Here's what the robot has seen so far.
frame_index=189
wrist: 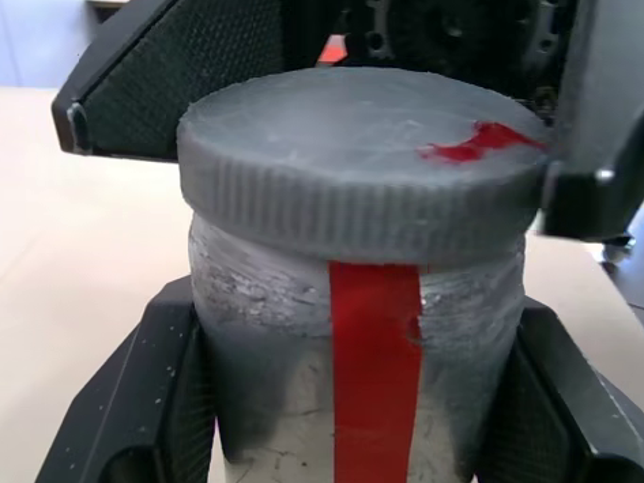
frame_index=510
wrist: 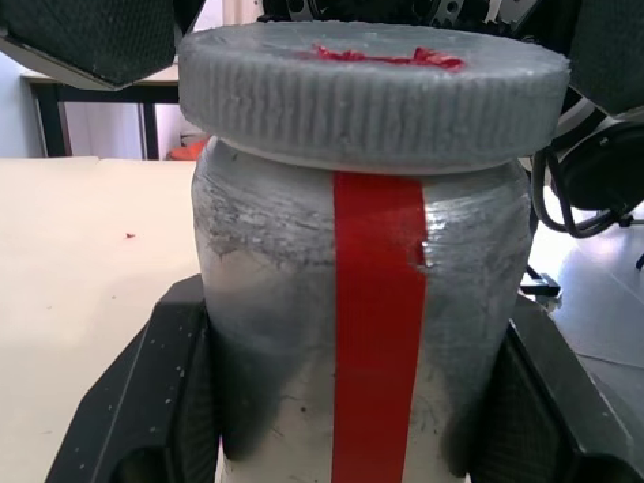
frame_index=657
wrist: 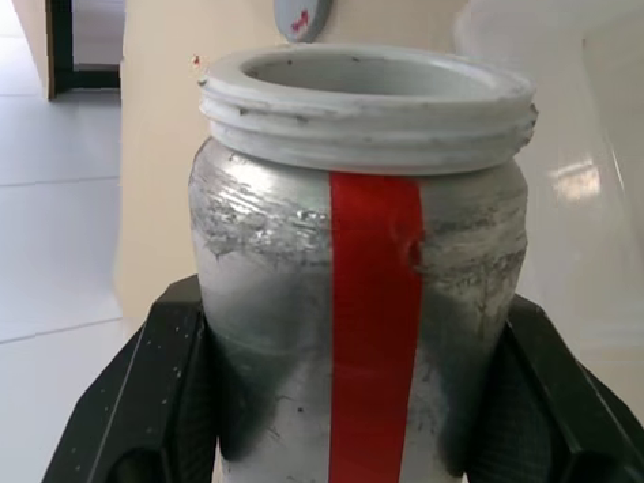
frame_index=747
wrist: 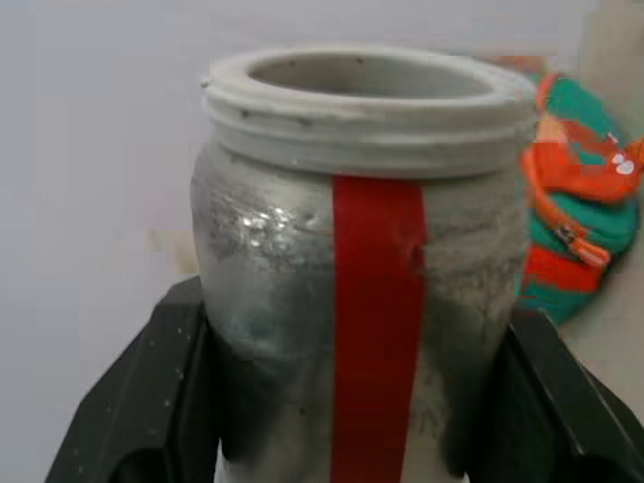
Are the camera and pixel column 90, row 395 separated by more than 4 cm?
Yes.
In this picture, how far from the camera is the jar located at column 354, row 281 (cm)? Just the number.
6.0
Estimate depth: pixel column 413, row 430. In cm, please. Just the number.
7.0
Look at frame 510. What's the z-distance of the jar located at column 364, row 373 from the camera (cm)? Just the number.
6.4
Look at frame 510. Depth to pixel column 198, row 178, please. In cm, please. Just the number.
6.8
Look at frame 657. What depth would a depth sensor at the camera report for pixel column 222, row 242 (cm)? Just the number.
6.3
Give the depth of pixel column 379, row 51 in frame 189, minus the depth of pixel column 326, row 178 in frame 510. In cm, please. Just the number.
5.8
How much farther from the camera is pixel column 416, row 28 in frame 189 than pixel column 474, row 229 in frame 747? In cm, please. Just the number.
5.2
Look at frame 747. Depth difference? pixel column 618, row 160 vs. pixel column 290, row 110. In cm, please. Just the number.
33.6
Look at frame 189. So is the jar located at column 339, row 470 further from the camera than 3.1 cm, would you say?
Yes.
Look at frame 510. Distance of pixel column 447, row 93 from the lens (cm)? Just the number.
5.5
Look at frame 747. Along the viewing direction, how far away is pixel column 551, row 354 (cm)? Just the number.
7.2
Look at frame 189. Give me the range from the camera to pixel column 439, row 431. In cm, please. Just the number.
6.9
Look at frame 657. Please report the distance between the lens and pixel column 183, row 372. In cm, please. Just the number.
6.4
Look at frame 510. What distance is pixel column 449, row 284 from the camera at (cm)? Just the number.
6.1
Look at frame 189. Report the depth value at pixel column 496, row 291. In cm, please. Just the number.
6.3
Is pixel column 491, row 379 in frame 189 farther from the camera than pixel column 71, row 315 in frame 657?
No.
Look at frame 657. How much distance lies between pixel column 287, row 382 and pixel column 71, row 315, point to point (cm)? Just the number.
82.5
